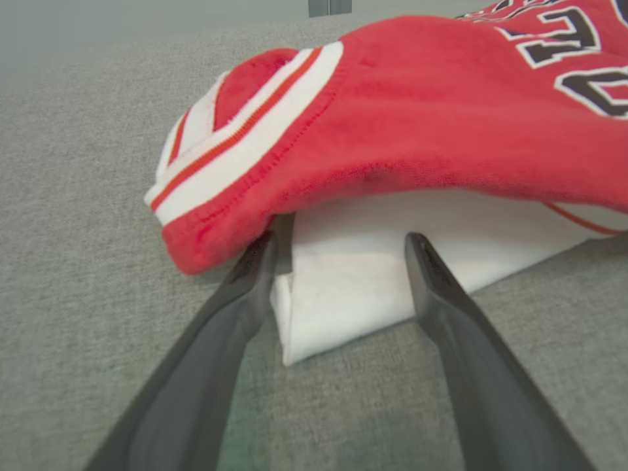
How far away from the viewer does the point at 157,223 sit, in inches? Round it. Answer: 5
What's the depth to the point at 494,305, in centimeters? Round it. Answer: 10
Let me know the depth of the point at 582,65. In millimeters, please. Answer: 104
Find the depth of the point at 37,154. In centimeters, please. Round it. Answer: 15
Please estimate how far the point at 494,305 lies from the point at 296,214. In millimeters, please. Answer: 71
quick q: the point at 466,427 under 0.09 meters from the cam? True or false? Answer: true
